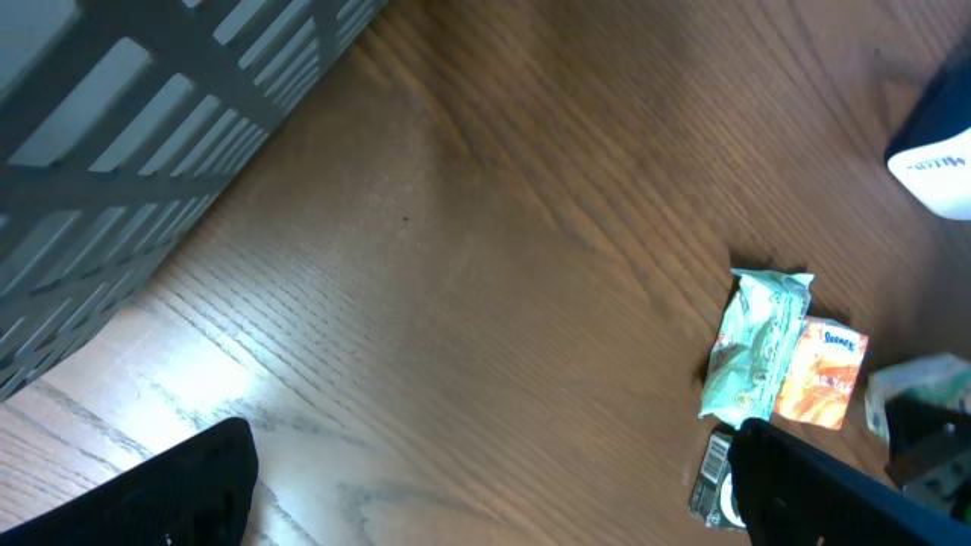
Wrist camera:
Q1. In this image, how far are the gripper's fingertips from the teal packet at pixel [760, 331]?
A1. Estimated at 30.0 cm.

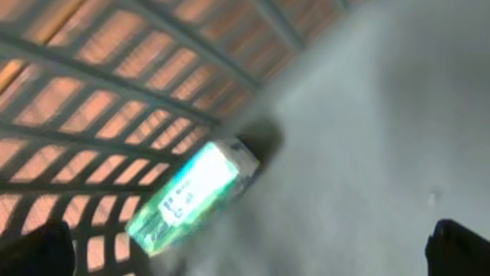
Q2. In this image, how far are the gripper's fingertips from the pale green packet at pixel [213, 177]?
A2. Estimated at 13.2 cm.

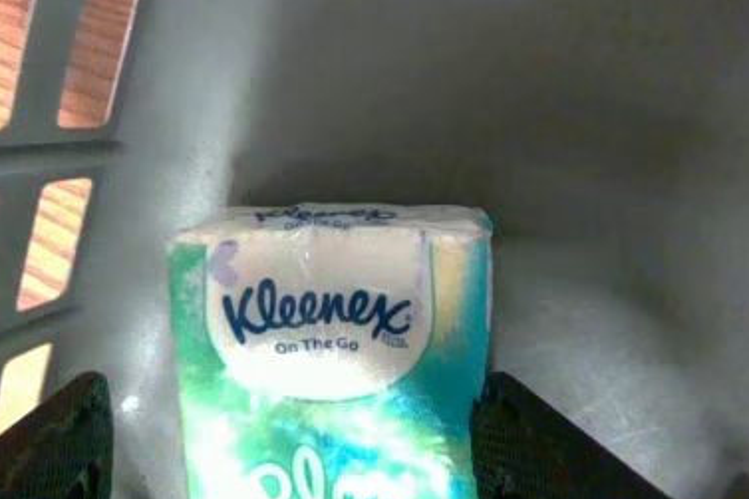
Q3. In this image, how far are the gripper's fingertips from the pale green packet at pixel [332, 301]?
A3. Estimated at 1.9 cm.

